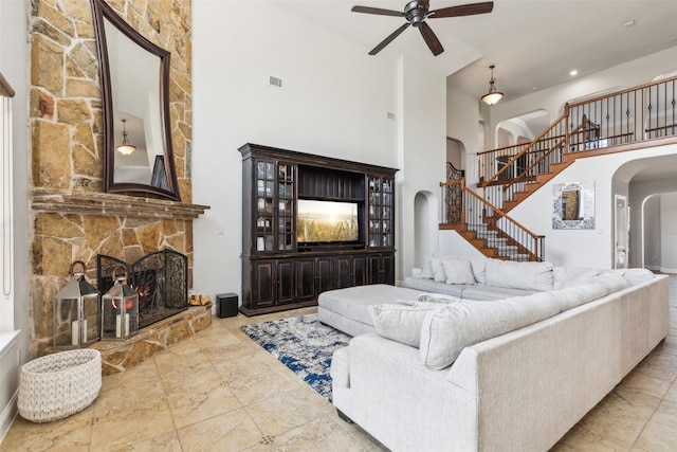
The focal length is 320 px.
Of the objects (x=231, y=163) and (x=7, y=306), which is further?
(x=231, y=163)

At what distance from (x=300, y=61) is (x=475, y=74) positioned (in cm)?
536

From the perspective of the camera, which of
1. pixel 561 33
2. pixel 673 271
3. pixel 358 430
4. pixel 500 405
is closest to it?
pixel 500 405

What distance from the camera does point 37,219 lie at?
8.90ft

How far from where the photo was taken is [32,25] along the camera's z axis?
2.81 m

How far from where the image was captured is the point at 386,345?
171 centimetres

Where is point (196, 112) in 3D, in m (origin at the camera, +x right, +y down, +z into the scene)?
(-2.09, -1.66, 4.69)

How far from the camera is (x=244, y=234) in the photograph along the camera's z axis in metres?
4.95

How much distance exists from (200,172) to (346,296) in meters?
2.83

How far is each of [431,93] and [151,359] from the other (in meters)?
7.73

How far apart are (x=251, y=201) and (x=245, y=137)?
3.87 feet

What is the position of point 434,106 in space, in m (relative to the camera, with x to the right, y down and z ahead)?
(2.37, -2.96, 7.92)

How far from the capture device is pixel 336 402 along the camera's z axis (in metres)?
2.02

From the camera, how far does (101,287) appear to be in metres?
3.13

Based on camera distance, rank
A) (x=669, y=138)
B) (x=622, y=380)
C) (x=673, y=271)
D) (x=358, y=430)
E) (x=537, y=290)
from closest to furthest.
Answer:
(x=358, y=430)
(x=622, y=380)
(x=537, y=290)
(x=669, y=138)
(x=673, y=271)

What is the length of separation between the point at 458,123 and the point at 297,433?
9.61m

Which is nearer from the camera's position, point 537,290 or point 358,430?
point 358,430

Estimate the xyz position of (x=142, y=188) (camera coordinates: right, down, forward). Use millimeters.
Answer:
(-2196, -414, 3576)

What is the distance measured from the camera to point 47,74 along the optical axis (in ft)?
9.46

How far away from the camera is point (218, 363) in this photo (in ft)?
9.73

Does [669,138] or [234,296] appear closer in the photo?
[234,296]

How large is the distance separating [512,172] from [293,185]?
7.32 metres

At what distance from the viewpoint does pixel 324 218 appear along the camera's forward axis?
576 centimetres
